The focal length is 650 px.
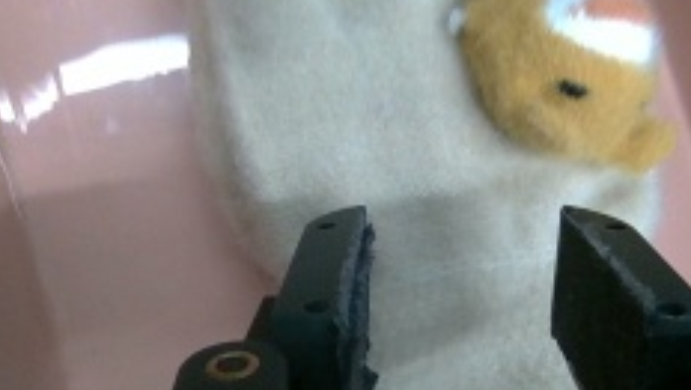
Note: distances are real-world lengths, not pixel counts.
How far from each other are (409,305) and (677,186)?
4.23 inches

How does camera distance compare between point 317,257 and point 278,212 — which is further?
point 278,212

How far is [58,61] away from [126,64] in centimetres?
1.5

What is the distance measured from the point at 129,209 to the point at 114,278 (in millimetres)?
16

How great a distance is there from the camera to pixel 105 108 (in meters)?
0.156

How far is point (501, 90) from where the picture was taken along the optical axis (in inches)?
4.53

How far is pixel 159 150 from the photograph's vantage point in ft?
0.514

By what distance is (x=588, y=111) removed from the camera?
0.113 metres

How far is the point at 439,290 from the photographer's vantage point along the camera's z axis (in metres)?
0.117

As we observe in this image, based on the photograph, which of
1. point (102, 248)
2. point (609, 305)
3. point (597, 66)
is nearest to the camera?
point (609, 305)

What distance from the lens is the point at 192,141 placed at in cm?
15.8

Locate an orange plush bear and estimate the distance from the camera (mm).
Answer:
(552, 28), 112 mm

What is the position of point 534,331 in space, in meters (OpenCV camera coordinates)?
(0.036, 0.026, 0.121)

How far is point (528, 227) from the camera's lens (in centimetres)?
12.0

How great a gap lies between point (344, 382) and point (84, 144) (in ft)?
0.346

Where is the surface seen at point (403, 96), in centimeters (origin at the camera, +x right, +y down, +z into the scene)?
(1.1, -1.8, 12.1)

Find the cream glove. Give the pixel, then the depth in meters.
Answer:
[373, 162], 0.118 meters

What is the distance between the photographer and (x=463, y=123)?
0.120 meters

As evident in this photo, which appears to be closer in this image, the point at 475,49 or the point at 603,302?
the point at 603,302
